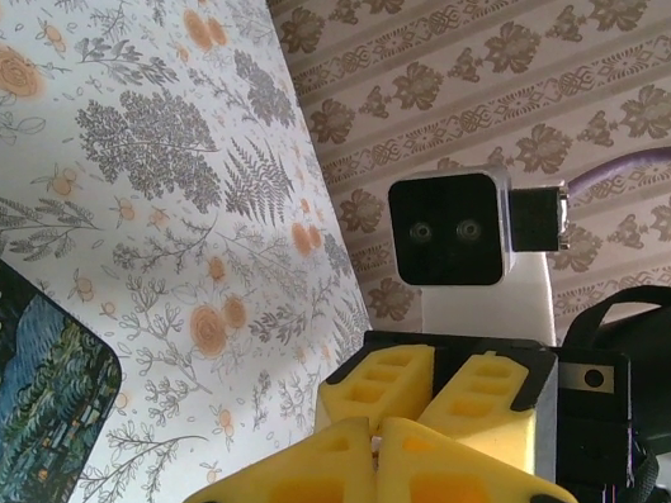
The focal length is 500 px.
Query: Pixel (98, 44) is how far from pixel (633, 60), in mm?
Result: 593 millimetres
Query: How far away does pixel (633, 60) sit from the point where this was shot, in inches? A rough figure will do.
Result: 23 inches
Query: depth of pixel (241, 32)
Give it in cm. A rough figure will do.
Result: 59 centimetres
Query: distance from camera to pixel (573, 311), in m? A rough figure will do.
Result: 0.66 metres
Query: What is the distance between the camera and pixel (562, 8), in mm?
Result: 612 millimetres
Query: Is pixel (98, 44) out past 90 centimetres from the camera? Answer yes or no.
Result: no
